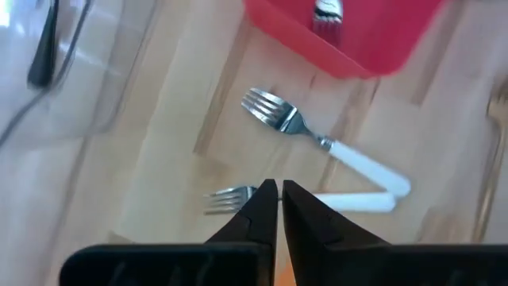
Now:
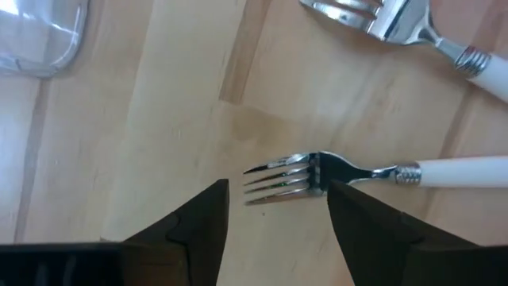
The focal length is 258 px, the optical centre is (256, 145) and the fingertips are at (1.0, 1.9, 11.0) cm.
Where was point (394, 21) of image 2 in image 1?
[289, 122]
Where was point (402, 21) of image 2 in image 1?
[292, 123]
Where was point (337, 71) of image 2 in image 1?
[259, 144]
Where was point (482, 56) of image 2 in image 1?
[331, 140]
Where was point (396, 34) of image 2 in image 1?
[289, 128]
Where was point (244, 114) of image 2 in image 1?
[207, 162]
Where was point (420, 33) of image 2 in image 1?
[301, 128]
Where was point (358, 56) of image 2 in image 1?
[271, 137]
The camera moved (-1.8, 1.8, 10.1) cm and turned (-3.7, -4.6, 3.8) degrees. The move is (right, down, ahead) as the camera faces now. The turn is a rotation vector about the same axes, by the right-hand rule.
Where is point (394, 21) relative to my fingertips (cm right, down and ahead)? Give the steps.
Same point in image 1: (289, 122)
Lens distortion: small
With the camera's turn undone = (289, 122) rotated by (3.7, 4.6, -3.8) degrees = (308, 102)
Parallax in x = 308 - 394 = -86 px
Pixels from centre = 308 - 256 = 52 px
Depth = (focal length * move right - pixels from centre * move ahead) / parallax = (258 * (-1.8) - 52 * 10.1) / (-86) = (-464.4 - 525.2) / (-86) = -989.6 / (-86) = 11.5 cm
Right of the camera = (x - centre x) * depth / focal length = (394 - 256) * 11.5 / 258 = 6.2 cm
Down from the camera = (y - centre y) * depth / focal length = (21 - 145) * 11.5 / 258 = -5.5 cm
Offset = (right, down, depth) - fingertips = (6.2, -5.5, 11.5) - (1.0, 1.9, 11.0) = (5.2, -7.4, 0.5) cm
Between the fingers? no
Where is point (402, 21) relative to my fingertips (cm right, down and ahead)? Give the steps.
Same point in image 1: (292, 123)
Lens distortion: small
With the camera's turn undone = (292, 123) rotated by (3.7, 4.6, -3.8) degrees = (312, 103)
Parallax in x = 312 - 402 = -90 px
Pixels from centre = 312 - 256 = 56 px
Depth = (focal length * move right - pixels from centre * move ahead) / parallax = (258 * (-1.8) - 56 * 10.1) / (-90) = (-464.4 - 565.6) / (-90) = -1030 / (-90) = 11.4 cm
Right of the camera = (x - centre x) * depth / focal length = (402 - 256) * 11.4 / 258 = 6.5 cm
Down from the camera = (y - centre y) * depth / focal length = (21 - 145) * 11.4 / 258 = -5.5 cm
Offset = (right, down, depth) - fingertips = (6.5, -5.5, 11.4) - (1.0, 1.9, 11.0) = (5.5, -7.4, 0.4) cm
Between the fingers? no
